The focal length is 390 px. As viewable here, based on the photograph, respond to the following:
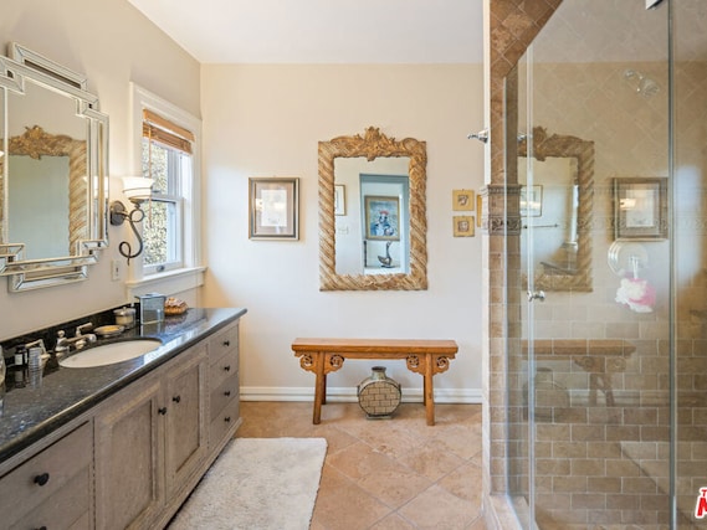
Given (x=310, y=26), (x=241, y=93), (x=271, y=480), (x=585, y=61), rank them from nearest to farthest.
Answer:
1. (x=585, y=61)
2. (x=271, y=480)
3. (x=310, y=26)
4. (x=241, y=93)

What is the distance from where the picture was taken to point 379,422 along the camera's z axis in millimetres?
2791

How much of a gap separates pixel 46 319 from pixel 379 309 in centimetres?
212

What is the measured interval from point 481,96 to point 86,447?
321 centimetres

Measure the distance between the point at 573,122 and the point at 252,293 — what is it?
2.49m

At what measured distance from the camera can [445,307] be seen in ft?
10.2

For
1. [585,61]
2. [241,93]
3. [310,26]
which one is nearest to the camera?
[585,61]

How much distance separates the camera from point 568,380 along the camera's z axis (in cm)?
176

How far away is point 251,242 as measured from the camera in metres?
3.19

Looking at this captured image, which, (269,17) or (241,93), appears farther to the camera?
(241,93)

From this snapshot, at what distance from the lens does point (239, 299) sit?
321 centimetres

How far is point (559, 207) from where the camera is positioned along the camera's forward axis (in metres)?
1.75

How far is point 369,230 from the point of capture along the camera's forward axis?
3092mm

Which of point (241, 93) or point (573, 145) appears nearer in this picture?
point (573, 145)

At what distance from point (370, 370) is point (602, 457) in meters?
1.72

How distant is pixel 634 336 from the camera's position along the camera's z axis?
5.83 feet

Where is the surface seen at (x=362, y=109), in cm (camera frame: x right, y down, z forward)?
(7, -124, 309)

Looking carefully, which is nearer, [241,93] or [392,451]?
[392,451]

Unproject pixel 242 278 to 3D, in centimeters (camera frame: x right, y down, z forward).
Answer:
(-91, 11, 320)

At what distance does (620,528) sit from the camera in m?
1.62

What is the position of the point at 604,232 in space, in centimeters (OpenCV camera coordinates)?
(116, -15, 178)

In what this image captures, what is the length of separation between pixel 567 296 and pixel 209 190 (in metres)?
2.68

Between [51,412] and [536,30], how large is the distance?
7.79ft
